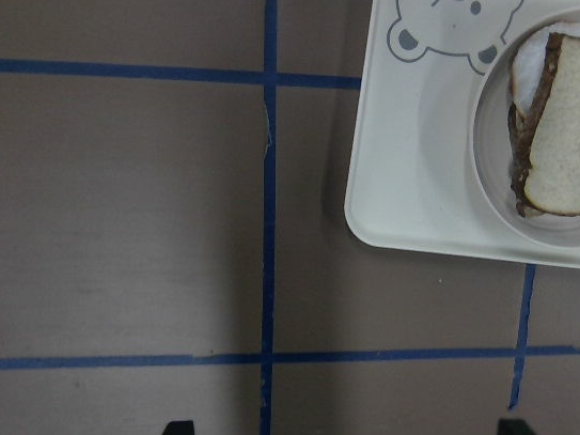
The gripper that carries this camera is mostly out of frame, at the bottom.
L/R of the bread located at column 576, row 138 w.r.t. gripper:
right
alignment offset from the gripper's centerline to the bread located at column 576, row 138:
right by 200 mm; up by 123 mm
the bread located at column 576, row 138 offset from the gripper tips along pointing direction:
245 mm
